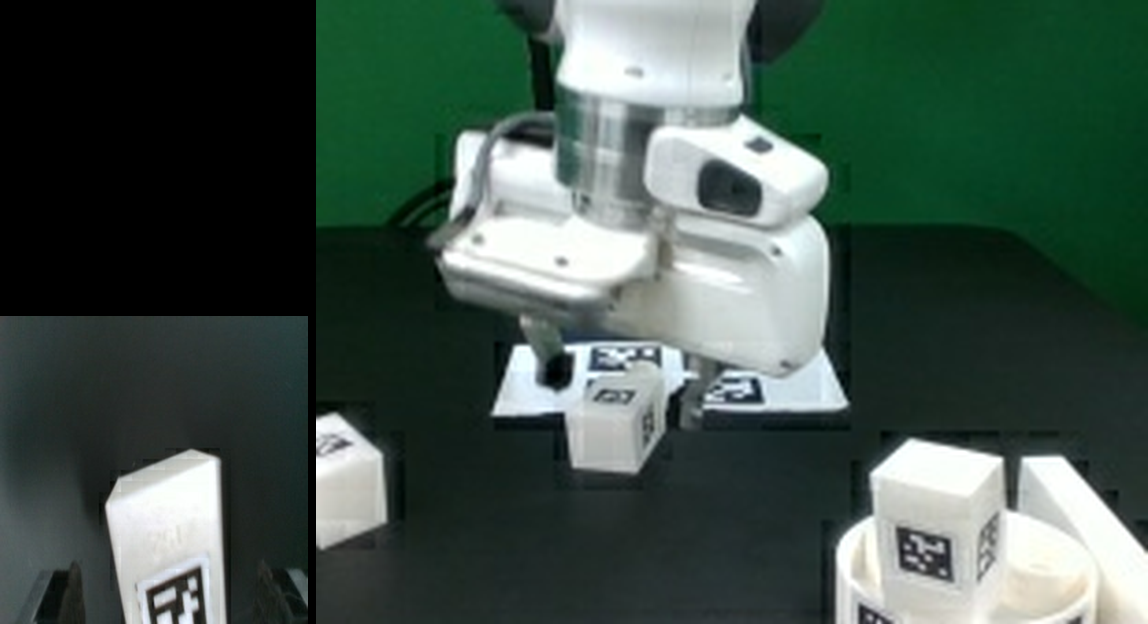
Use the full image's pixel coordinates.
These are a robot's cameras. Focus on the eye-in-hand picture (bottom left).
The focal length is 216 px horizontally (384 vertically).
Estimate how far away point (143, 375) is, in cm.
9.1
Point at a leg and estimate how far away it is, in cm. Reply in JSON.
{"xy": [168, 536], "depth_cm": 7.1}
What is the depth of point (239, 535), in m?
0.115
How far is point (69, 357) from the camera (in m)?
0.086
